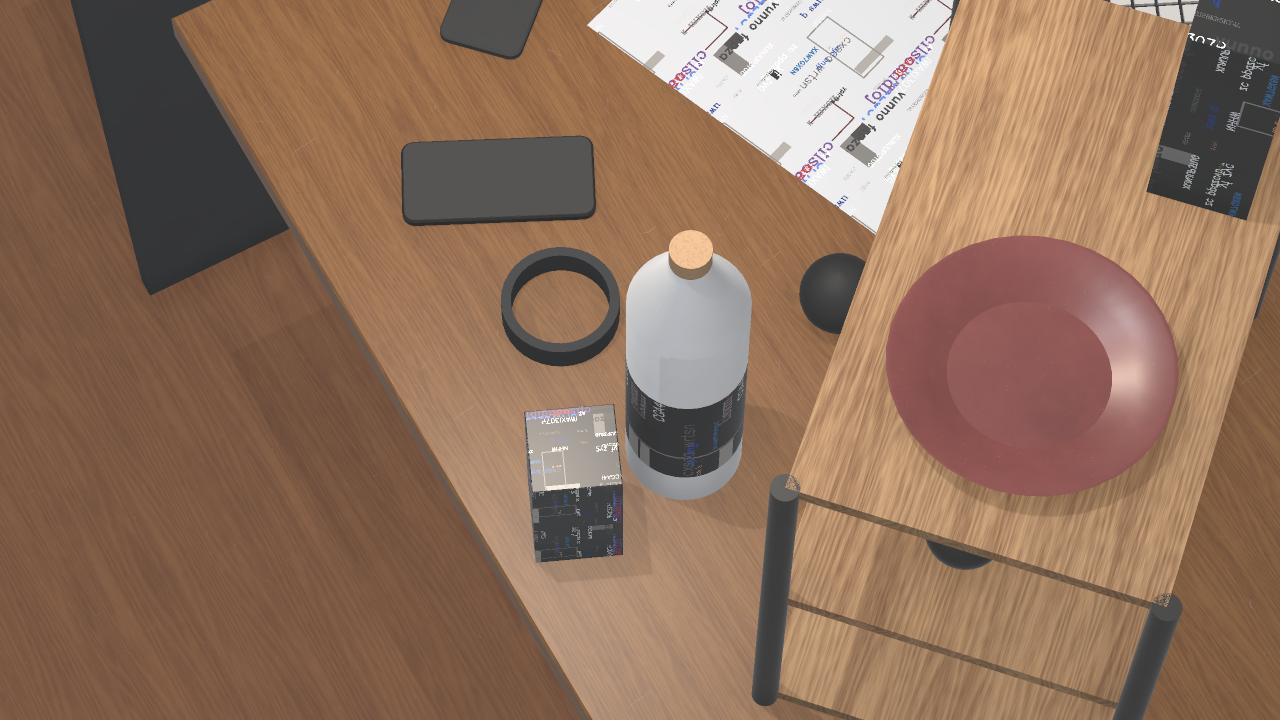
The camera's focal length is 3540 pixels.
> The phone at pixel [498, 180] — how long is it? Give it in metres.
0.15 meters.
